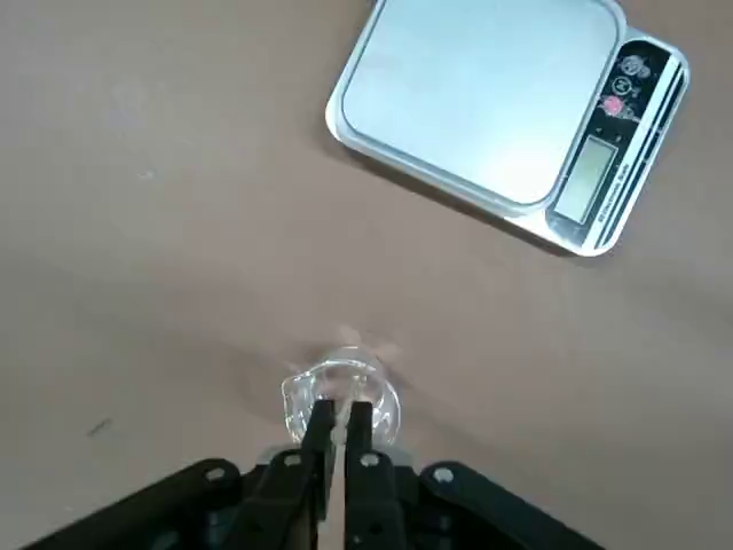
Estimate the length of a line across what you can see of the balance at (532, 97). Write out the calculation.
Real span ≈ 19.8 cm
Opposite edges: (368, 21), (655, 155)
Apparent span = √((655 - 368)² + (155 - 21)²) = 317 px
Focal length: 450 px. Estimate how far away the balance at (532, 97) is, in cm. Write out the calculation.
Depth = focal length · real span / apparent span = 450 · 19.8 / 317 = 28.1 cm
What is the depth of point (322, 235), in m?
0.30
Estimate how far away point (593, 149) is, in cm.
27.9
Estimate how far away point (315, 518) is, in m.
0.11
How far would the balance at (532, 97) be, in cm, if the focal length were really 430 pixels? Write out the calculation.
Depth = focal length · real span / apparent span = 430 · 19.8 / 317 = 26.9 cm
